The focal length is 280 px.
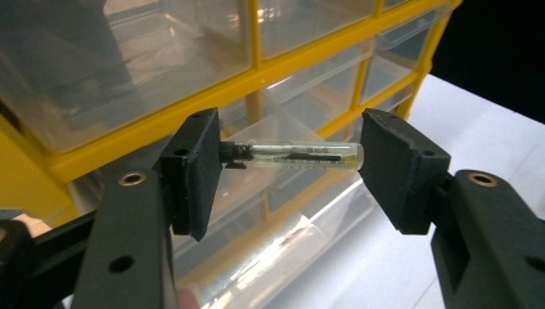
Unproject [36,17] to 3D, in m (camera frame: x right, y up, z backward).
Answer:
(-0.087, 0.051, -0.103)

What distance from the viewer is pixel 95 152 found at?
5.21 inches

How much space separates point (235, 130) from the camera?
19.5 centimetres

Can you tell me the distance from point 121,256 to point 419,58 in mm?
374

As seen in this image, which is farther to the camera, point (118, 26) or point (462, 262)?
point (118, 26)

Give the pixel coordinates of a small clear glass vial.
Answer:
[302,156]

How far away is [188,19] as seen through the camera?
0.447 ft

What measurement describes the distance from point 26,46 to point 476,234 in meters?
0.157

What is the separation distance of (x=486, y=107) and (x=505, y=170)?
5.82 inches

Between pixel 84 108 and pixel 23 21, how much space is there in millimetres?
38

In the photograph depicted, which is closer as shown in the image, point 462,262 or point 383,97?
point 462,262

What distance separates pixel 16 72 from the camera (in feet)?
0.351

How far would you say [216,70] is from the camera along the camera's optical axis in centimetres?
16.0

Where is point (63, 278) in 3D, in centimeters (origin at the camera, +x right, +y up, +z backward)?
(-5.0, -3.0, -6.6)

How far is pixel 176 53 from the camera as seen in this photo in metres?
0.141

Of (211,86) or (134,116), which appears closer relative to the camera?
(134,116)

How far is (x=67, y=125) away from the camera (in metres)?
0.125

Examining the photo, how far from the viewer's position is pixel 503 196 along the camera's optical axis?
2.74 inches
